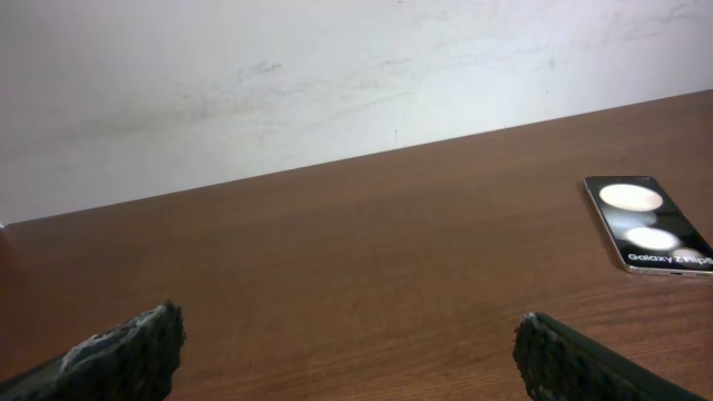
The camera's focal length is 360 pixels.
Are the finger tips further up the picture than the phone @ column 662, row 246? no
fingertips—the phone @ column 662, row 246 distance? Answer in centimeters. 36.2 centimeters
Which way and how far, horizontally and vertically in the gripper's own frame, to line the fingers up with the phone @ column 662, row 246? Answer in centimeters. right by 27.9 centimeters and down by 10.8 centimeters
